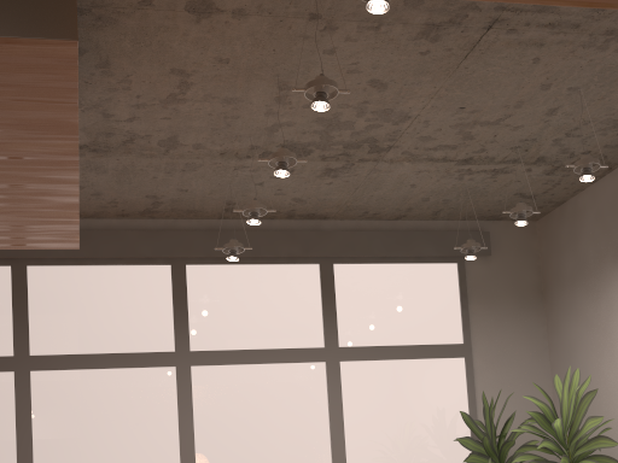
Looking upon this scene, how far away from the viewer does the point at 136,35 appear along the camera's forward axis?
15.2 feet

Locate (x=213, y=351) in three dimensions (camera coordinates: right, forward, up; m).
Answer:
(-0.64, 7.13, -0.80)

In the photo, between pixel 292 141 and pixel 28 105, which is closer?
pixel 28 105

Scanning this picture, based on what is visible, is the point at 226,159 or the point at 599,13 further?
the point at 226,159

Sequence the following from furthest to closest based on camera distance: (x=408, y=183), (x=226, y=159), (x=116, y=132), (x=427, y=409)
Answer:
(x=427, y=409) → (x=408, y=183) → (x=226, y=159) → (x=116, y=132)

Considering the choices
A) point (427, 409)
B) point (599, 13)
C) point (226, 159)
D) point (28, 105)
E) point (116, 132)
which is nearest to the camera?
point (28, 105)

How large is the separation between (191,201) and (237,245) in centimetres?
64

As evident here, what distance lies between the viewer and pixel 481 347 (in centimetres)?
755

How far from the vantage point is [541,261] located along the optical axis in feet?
25.6

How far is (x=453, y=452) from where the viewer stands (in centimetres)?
729

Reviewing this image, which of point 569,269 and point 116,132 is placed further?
point 569,269

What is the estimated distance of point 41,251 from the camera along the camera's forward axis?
704 cm

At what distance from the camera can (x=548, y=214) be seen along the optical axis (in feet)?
25.3

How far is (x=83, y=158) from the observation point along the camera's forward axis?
19.9 ft

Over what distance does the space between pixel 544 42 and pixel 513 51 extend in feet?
0.49

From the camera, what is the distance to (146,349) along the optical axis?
7053 mm

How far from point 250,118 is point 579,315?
114 inches

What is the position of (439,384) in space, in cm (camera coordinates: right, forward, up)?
(92, 741, -107)

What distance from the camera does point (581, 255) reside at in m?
7.19

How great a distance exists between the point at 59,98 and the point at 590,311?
4725mm

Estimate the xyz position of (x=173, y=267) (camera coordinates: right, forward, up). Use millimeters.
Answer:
(-907, 7228, -245)

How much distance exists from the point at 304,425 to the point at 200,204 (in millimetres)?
1619

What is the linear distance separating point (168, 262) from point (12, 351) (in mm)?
1161
